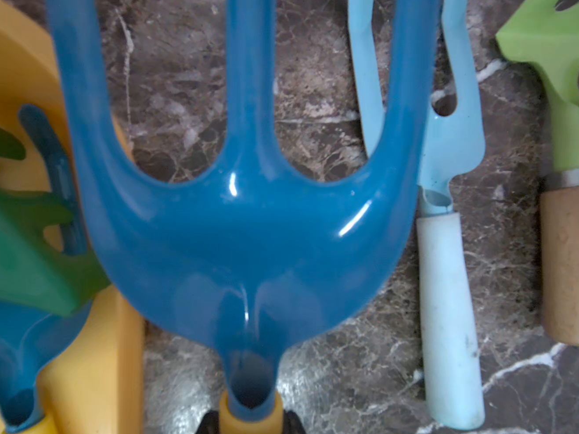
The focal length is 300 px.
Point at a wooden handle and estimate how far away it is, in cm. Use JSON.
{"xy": [572, 207], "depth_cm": 15.1}
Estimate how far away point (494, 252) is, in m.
0.167
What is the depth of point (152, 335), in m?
0.137
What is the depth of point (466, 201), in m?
0.160
